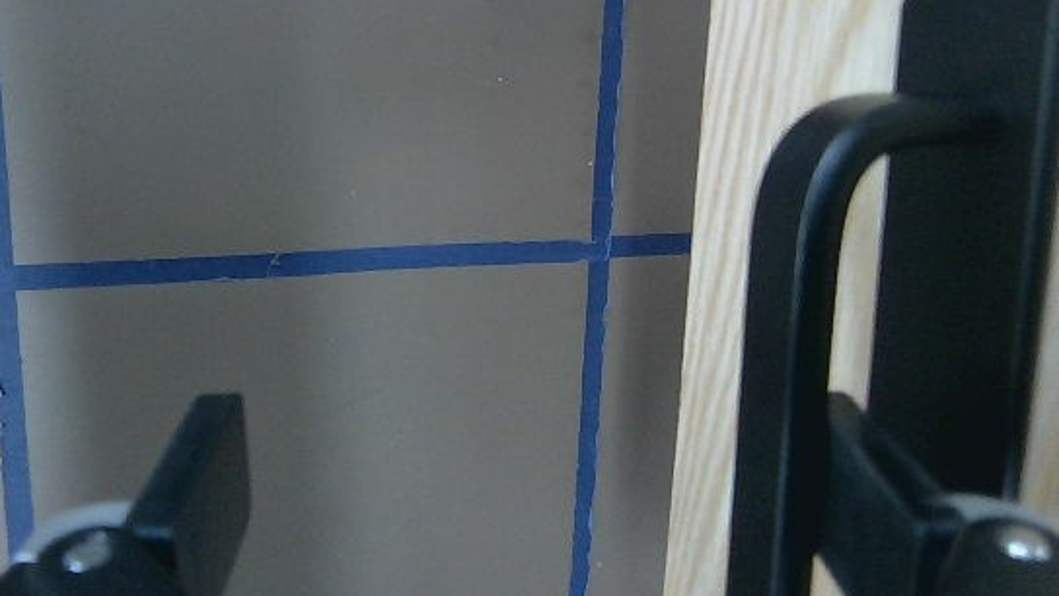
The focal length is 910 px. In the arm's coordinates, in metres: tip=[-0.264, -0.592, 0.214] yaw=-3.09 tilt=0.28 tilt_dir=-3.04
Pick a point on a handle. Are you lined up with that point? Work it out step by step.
Handle: pixel (781, 372)
Where the gripper would land: (346, 196)
Offset right in the image ≈ 0.029 m
Offset up in the image ≈ 0.018 m, ignoring height (the point only appears below the landing spot because of the viewpoint)
Image right, in the arm's axes = (cos(yaw), sin(yaw)) = (cos(-3.09), sin(-3.09)) = (-0.999, -0.052)
Image up, in the arm's axes = (-sin(yaw), cos(yaw)) = (0.052, -0.999)
Move = offset right · image right + offset up · image up = 0.029 · (-0.999, -0.052) + 0.018 · (0.052, -0.999) = (-0.028, -0.019) m
Target = tip + move = (-0.264, -0.592) + (-0.028, -0.019) = (-0.292, -0.611) m
Length of the move = √((-0.028)² + (-0.019)²) = 0.034 m
Lined up (within 0.02 m)? 0.034 ≥ 0.02, so no
